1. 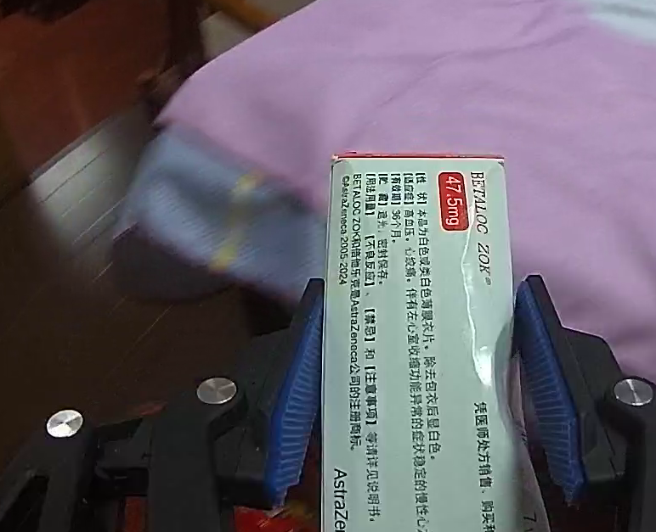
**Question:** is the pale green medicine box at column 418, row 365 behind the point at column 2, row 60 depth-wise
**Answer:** Nope

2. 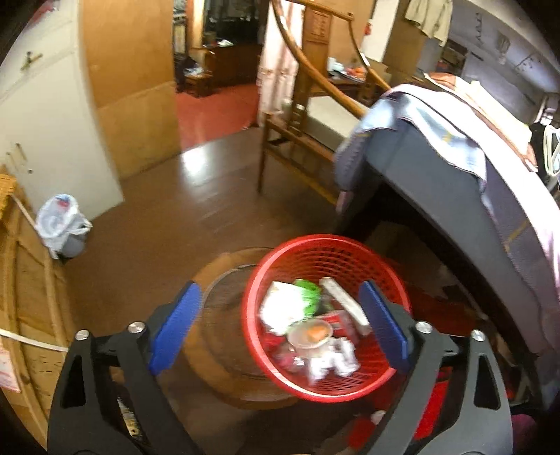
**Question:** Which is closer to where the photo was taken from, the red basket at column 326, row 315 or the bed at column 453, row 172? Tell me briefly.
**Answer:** The bed is nearer.

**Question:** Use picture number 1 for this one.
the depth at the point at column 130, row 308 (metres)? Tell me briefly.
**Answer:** 1.110m, roughly.

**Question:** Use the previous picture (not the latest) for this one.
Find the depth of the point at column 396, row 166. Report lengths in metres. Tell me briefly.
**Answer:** About 0.122m from the camera.

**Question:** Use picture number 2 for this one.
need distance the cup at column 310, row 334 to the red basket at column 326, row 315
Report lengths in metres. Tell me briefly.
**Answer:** 0.036m or so.

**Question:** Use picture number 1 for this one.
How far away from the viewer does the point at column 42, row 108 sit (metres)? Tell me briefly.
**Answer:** Depth: 1.792m.

